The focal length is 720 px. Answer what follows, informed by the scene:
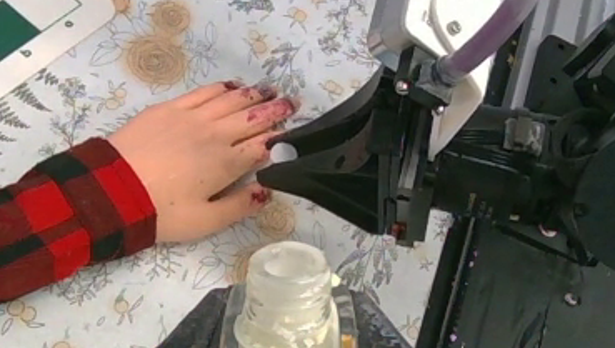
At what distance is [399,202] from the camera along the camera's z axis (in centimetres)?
37.0

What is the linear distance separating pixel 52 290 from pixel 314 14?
0.291 meters

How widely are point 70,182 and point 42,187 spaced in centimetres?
1.5

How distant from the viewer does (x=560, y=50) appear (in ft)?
2.000

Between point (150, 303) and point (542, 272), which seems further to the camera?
point (542, 272)

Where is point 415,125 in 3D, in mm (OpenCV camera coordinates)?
(49, -21, 325)

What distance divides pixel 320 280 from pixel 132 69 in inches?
16.65

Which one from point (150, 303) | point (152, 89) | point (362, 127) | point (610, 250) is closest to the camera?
point (610, 250)

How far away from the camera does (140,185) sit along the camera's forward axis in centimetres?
40.6

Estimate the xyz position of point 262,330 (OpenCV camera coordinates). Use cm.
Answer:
(-0.7, 2.3, 10.5)

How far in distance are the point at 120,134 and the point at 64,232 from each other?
7.7 cm

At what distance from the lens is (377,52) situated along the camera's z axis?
0.955ft

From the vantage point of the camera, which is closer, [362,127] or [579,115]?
[579,115]

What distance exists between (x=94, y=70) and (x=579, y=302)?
0.372 metres

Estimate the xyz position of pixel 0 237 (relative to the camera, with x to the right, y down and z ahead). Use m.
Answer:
(-0.158, 0.033, 0.365)

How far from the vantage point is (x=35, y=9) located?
500mm

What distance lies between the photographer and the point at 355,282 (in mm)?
468

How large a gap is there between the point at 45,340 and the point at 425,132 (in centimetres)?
24.2

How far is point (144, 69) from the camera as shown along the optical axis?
50.2cm

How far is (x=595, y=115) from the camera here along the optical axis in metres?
0.336

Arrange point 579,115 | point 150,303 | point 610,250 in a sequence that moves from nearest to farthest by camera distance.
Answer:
point 610,250, point 579,115, point 150,303

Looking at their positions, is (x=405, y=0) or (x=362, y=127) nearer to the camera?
(x=405, y=0)

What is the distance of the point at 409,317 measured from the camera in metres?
0.467
